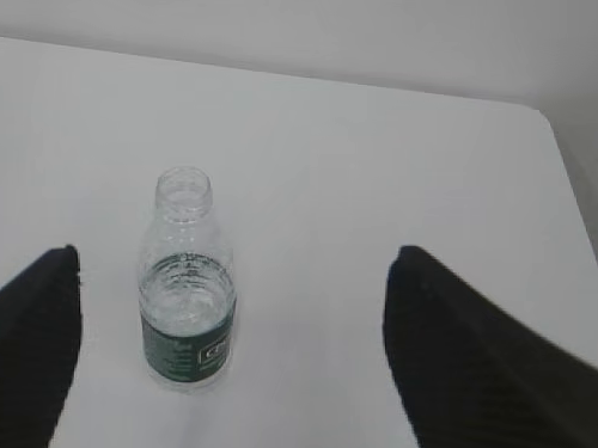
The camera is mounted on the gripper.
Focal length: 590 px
Query: I want to know how far the green label near 183,358 is from the camera. Use cm. No need to be exact. Leave out the unit.
Result: 36
Query: Depth of the bottle near 187,289 from the viewer? Use cm. No need to be exact. Leave out the unit.
Result: 33
Query: How wide does the bottle near 187,289 measure? Use cm. No need to be exact. Leave out the unit.
Result: 5
